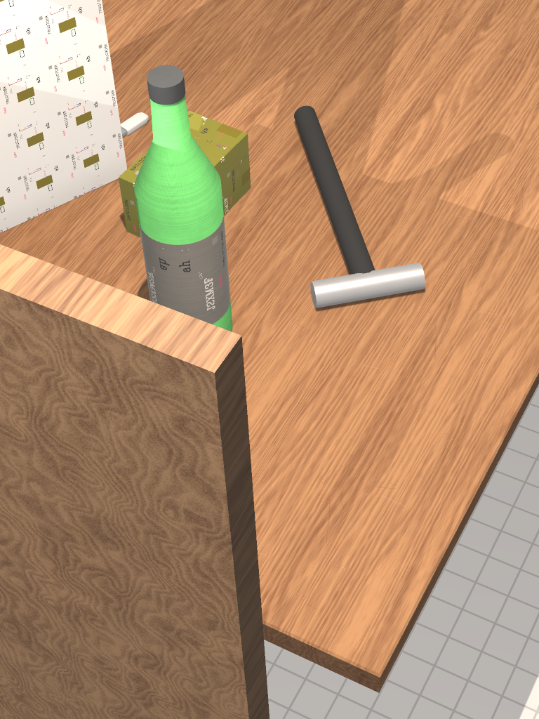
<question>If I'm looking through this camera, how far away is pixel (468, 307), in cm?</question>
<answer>Judging by eye, pixel (468, 307) is 128 centimetres from the camera.</answer>
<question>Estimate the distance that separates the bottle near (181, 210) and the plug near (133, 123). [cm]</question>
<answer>The distance of the bottle near (181, 210) from the plug near (133, 123) is about 40 centimetres.</answer>
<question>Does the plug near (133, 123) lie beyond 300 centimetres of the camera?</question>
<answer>No.</answer>
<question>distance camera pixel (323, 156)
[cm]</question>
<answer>The range from the camera to pixel (323, 156) is 140 centimetres.</answer>
